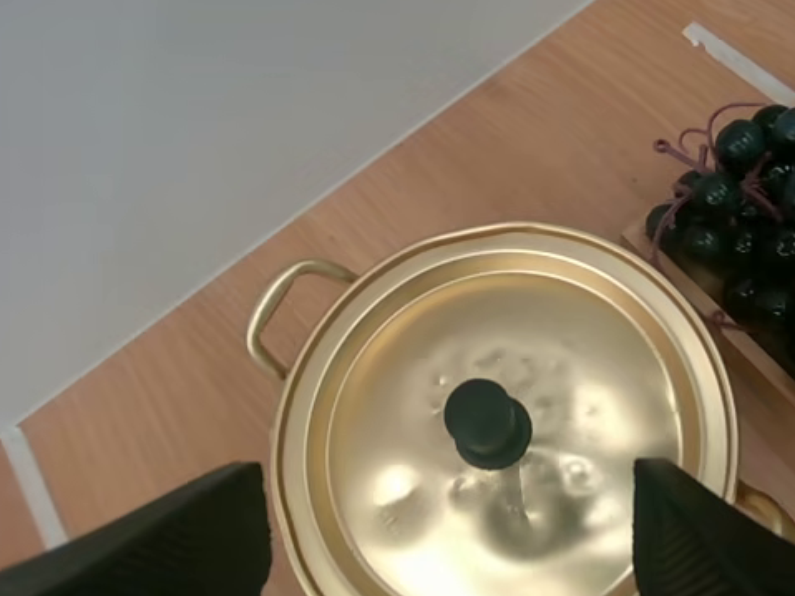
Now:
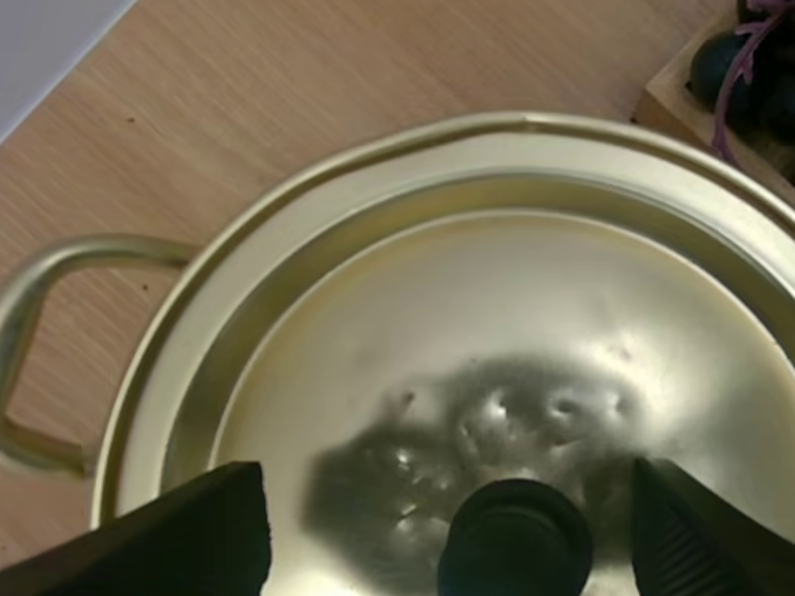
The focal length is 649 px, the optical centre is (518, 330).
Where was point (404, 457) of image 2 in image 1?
[442, 381]
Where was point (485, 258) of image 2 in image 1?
[502, 293]
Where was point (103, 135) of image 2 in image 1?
[315, 245]
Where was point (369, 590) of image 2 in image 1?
[411, 451]
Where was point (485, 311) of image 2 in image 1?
[497, 317]
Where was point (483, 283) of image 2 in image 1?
[499, 304]
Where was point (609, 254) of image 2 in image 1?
[566, 296]
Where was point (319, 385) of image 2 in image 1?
[407, 347]
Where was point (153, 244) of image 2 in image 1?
[342, 273]
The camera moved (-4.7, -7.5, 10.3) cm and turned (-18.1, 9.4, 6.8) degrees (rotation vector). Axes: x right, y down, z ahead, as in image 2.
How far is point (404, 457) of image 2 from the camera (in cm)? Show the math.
Same point in image 1: (442, 381)
Lens distortion: small
Without the rotation = (442, 381) rotated by (18.1, -9.4, -6.8) degrees = (321, 187)
Shift in y = 187 − 457 = -270 px
Pixels from centre = 187 − 330 = -143 px
Depth = (focal length × move down − pixels from centre × move ahead) / shift = (649 × (-7.5) − (-143) × 10.3) / (-270) = (-4867.5 − (-1472.9)) / (-270) = -3394.6 / (-270) = 12.6 cm
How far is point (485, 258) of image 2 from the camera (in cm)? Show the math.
Same point in image 1: (502, 293)
Lens distortion: small
Without the rotation = (502, 293) rotated by (18.1, -9.4, -6.8) degrees = (371, 82)
Shift in y = 82 − 258 = -176 px
Pixels from centre = 82 − 330 = -248 px
Depth = (focal length × move down − pixels from centre × move ahead) / shift = (649 × (-7.5) − (-248) × 10.3) / (-176) = (-4867.5 − (-2554.4)) / (-176) = -2313.1 / (-176) = 13.1 cm
